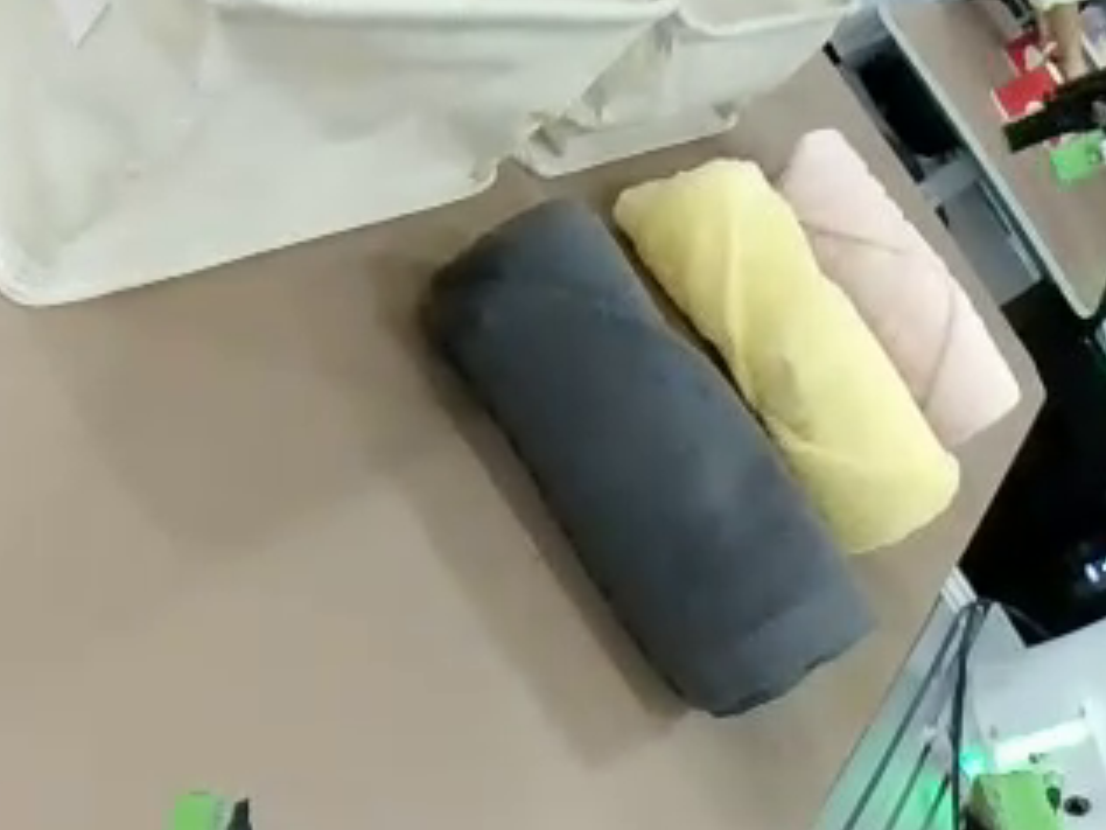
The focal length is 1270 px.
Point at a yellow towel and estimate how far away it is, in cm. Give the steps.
Pixel: (722, 243)
Opposite edges: (674, 175), (922, 527)
Span in pixels = √((922 − 674)² + (527 − 175)²) = 431 px
Real span ≈ 21.8 cm
Depth = focal length × real span / span in pixels = 1270 × 21.8 / 431 = 64.2 cm
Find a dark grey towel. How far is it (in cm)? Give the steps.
Pixel: (691, 530)
Opposite edges: (495, 231), (796, 683)
Span in pixels = √((796 − 495)² + (683 − 231)²) = 543 px
Real span ≈ 20.5 cm
Depth = focal length × real span / span in pixels = 1270 × 20.5 / 543 = 47.9 cm
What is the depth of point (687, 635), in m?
0.471
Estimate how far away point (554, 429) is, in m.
0.472
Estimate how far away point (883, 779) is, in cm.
88.5
